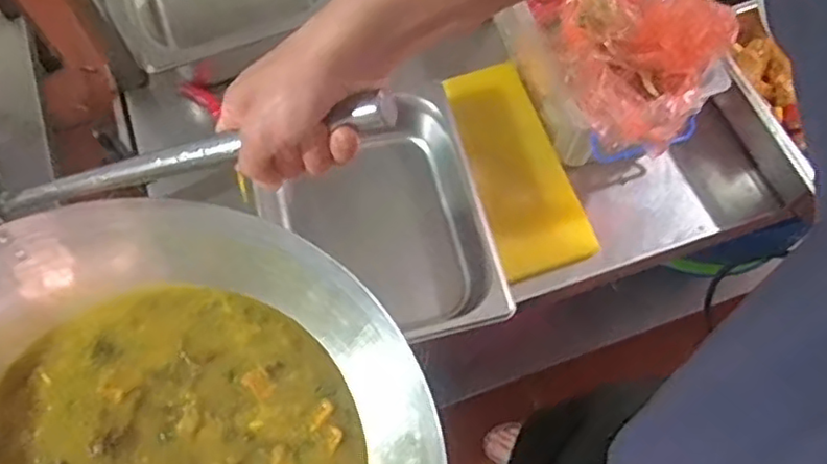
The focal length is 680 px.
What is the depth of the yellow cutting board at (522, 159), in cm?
89.0
